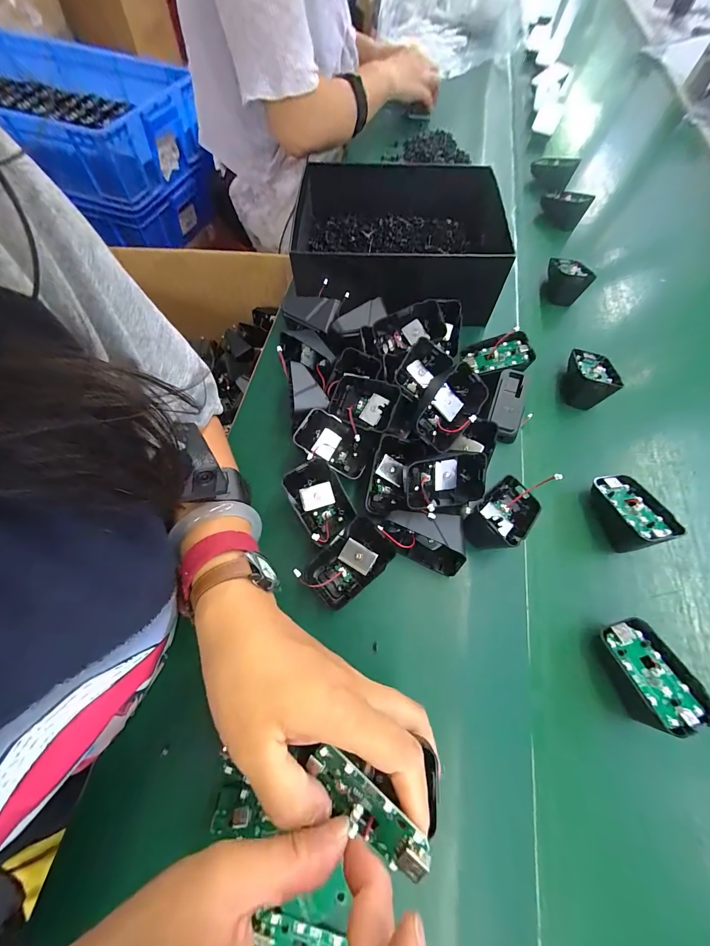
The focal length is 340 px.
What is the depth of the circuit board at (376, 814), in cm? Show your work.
Edges: (310, 754), (427, 874)
Physical size ≈ 7.8 cm
Apparent size = √((427 - 310)² + (874 - 754)²) = 168 px
Distance from the camera = focal length · physical size / apparent size = 340 · 7.8 / 168 = 15.8 cm
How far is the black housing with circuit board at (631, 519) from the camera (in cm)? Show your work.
Edges: (610, 475), (648, 546)
Physical size ≈ 7.4 cm
Apparent size = √((648 - 610)² + (546 - 475)²) = 81 px
Distance from the camera = focal length · physical size / apparent size = 340 · 7.4 / 81 = 31.1 cm
